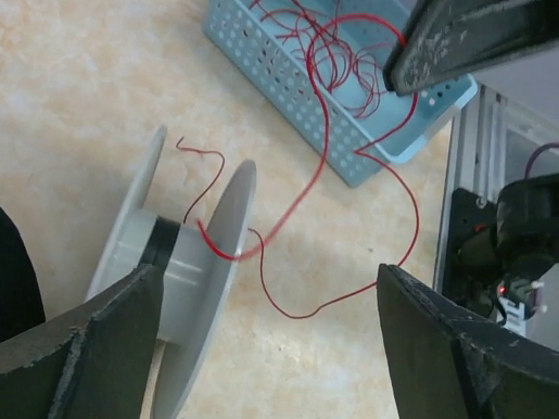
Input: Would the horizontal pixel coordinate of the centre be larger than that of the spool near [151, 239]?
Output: yes
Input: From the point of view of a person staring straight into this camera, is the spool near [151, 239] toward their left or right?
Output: right
